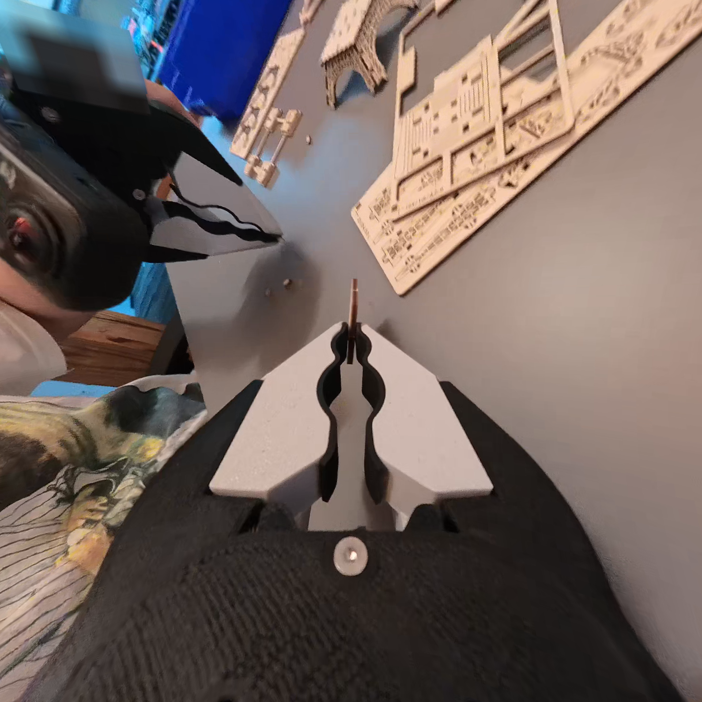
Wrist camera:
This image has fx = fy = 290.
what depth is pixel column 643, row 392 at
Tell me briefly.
Depth: 9.2 centimeters.
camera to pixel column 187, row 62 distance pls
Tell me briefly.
39.6 centimeters.
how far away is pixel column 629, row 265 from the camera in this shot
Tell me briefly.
About 10.1 centimeters from the camera.
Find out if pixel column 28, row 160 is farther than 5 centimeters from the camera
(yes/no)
Yes
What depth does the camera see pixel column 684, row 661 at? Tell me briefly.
I'd say 7.5 centimeters.
